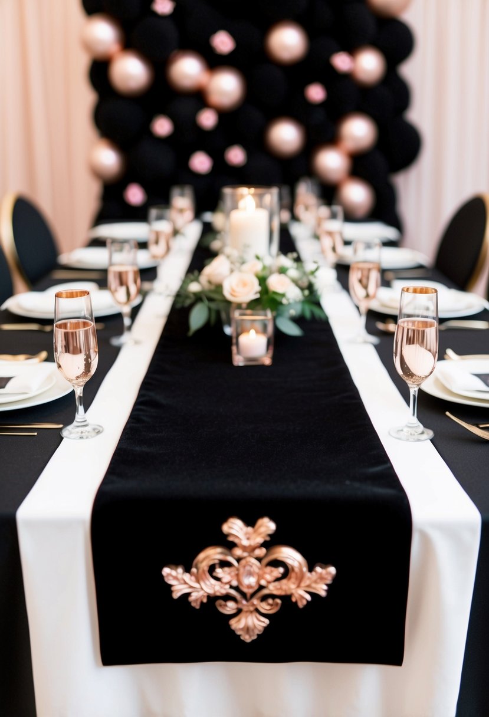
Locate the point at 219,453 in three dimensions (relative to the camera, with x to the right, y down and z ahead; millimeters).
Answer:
(-35, 130, 1054)

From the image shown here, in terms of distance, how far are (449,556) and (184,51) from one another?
3719 millimetres

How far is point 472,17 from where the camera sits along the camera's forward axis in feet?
15.2

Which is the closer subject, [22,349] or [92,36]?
[22,349]

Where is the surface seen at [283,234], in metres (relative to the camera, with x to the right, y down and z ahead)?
(0.15, -0.49, 3.06)

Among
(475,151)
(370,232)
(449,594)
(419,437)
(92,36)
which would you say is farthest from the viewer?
(475,151)

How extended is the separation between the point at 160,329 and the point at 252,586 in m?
0.91

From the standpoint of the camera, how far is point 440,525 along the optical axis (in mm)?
922

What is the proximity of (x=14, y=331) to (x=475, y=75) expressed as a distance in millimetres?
3934

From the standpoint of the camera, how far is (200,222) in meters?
3.59

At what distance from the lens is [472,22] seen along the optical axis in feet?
15.3

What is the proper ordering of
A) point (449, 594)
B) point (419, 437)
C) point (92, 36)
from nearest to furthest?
point (449, 594)
point (419, 437)
point (92, 36)

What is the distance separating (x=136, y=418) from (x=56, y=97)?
4.22m

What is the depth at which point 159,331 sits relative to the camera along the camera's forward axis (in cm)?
174

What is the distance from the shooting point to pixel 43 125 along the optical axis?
16.1 feet

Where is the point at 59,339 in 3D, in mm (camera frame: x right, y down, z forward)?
(-256, -27, 1069)

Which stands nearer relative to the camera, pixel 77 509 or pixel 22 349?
pixel 77 509

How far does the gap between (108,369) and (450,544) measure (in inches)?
30.2

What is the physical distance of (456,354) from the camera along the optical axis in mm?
1526

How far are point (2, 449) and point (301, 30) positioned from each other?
3.49 metres

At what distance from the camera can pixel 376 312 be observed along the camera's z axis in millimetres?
1881

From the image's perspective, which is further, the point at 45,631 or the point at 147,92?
the point at 147,92

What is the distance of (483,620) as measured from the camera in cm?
95
